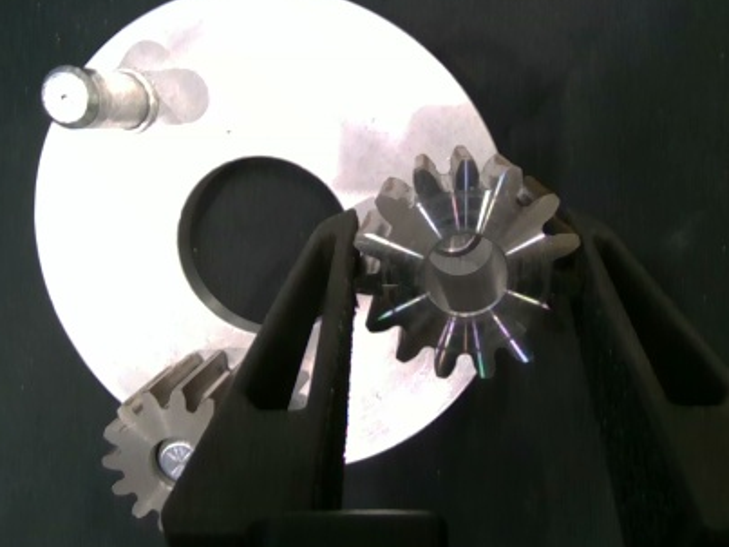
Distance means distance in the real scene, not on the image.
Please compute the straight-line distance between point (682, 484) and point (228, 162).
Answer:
13cm
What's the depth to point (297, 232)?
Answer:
17cm
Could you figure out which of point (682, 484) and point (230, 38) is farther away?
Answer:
point (230, 38)
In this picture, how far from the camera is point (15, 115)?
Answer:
17cm
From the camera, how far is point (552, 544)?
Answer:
18cm
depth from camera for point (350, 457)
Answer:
17cm
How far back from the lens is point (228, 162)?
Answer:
16cm
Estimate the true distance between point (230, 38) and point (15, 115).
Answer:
7cm
